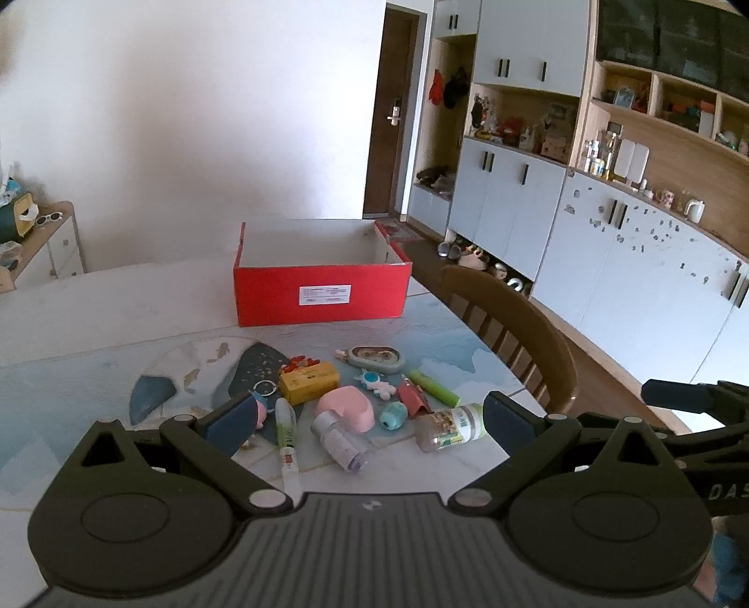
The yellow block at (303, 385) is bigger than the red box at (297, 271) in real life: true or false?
false
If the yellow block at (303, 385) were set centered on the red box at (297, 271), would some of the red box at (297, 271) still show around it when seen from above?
yes
